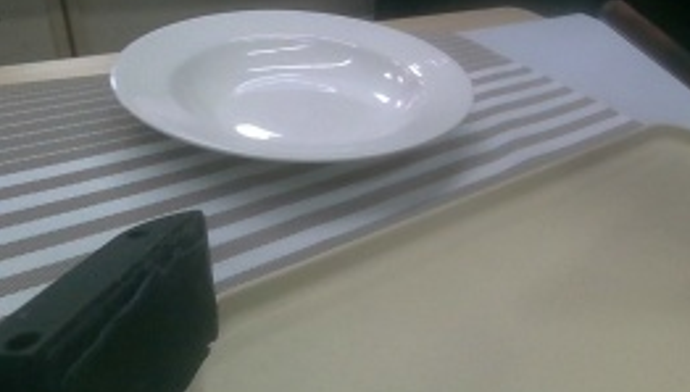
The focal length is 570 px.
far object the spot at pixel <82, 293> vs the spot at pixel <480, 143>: spot at pixel <480, 143>
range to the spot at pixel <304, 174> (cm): 32.5
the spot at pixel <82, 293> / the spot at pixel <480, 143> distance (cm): 32.4
